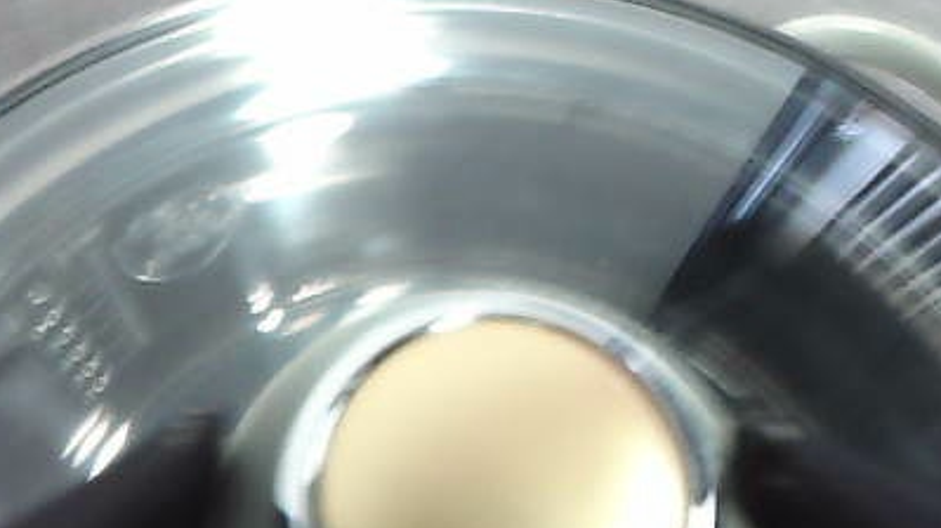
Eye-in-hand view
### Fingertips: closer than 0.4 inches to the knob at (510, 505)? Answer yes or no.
no

